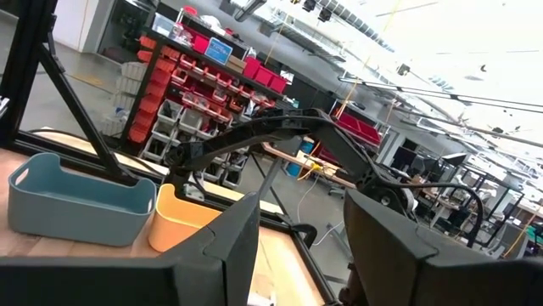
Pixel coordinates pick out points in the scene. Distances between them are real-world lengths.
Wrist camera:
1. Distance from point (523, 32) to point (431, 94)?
1.72 meters
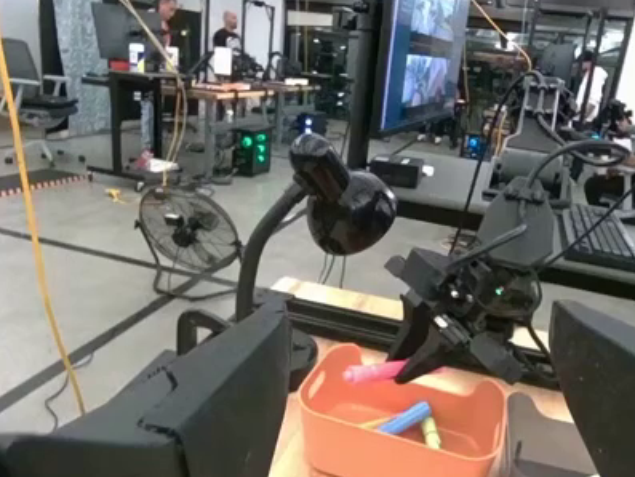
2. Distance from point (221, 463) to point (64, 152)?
6.14 meters
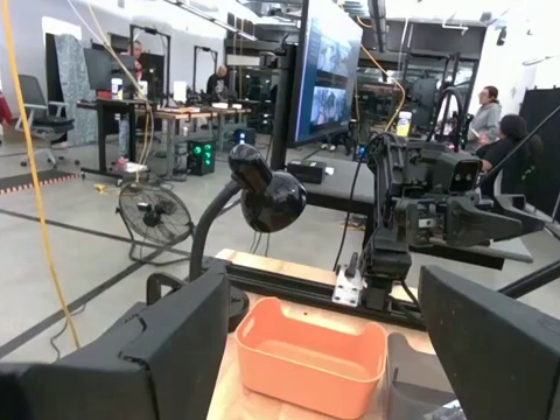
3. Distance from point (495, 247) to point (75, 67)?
5.69 meters
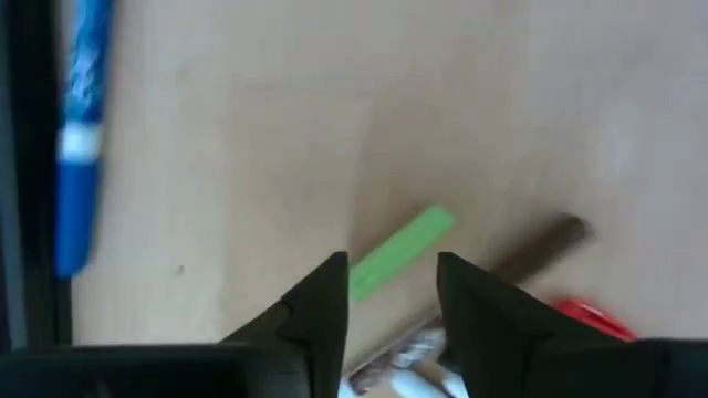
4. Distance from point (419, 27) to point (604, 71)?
0.06 meters
